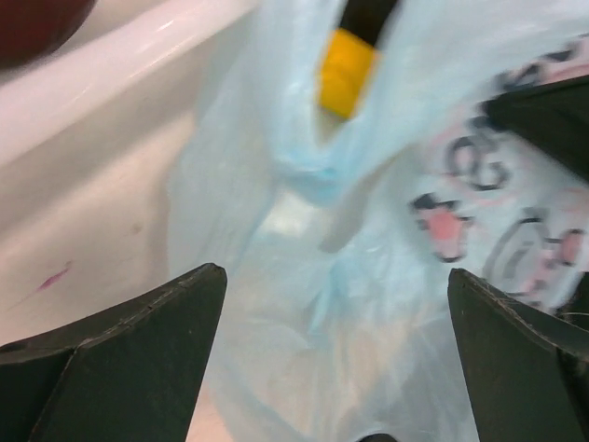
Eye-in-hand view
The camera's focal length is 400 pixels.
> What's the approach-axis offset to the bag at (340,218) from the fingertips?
96 mm
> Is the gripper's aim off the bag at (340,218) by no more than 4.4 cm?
no
